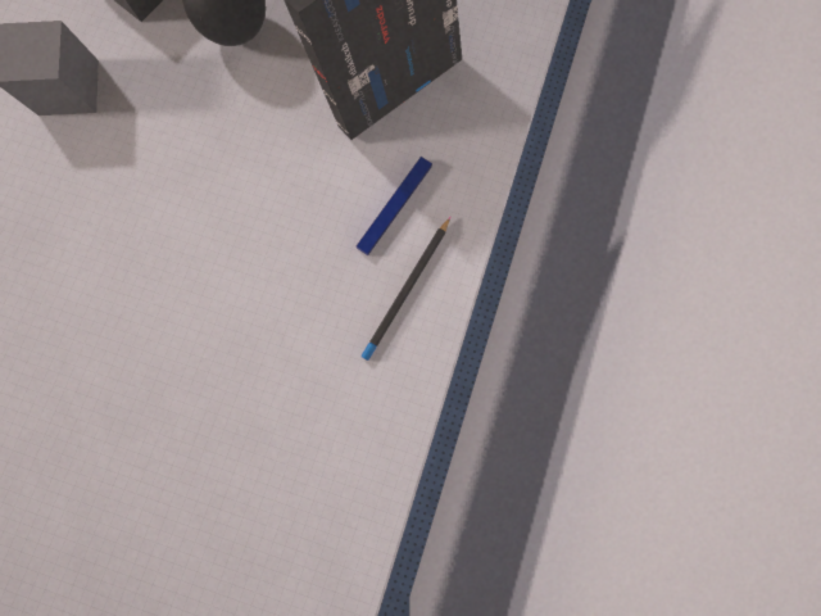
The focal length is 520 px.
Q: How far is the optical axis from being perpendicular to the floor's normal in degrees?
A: 81°
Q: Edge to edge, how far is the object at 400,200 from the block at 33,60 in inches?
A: 10.1 in
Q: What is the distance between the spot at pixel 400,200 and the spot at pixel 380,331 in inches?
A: 4.3 in
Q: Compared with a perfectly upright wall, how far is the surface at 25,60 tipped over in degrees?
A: 90°
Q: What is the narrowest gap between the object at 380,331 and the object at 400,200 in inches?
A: 1.4 in
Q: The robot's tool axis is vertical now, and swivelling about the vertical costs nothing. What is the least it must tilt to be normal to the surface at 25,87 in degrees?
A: 90°
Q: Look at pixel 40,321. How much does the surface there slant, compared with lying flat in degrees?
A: 0°
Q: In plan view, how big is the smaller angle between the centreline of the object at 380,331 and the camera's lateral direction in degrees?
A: 59°
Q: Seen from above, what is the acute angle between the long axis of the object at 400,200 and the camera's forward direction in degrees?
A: 34°
